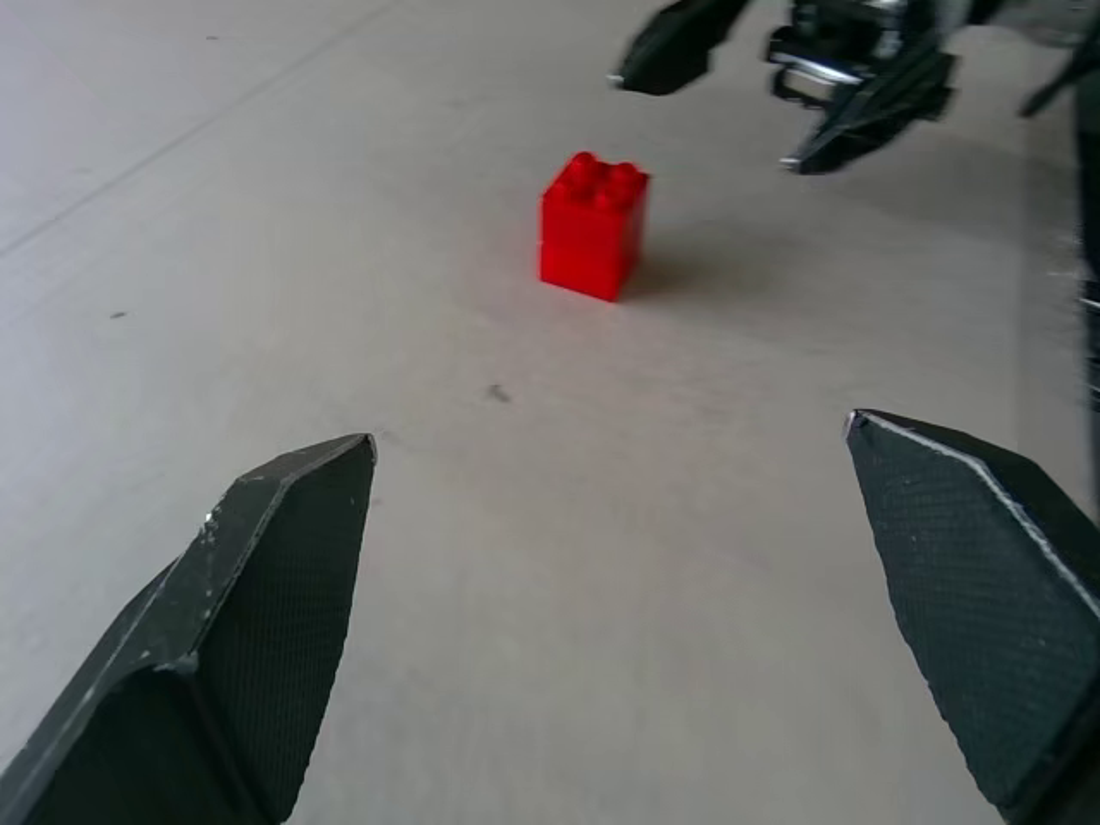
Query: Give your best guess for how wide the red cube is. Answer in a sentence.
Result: The physical width of the red cube comes out to 39 millimeters.
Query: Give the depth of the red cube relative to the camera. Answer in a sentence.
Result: The camera sees the red cube at a depth of 234 millimeters.
